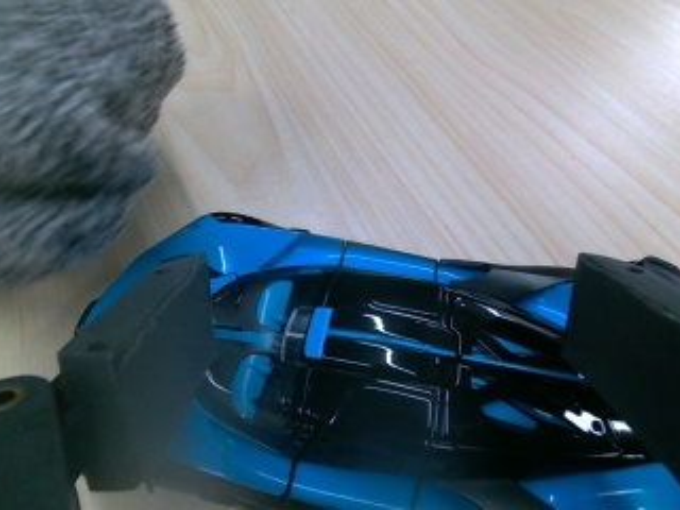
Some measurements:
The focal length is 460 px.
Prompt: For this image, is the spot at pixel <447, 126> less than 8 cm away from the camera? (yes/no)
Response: no

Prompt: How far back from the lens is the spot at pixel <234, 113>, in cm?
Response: 18.6 cm

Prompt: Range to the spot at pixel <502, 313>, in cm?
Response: 9.2 cm

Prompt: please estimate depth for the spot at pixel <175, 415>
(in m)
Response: 0.074 m

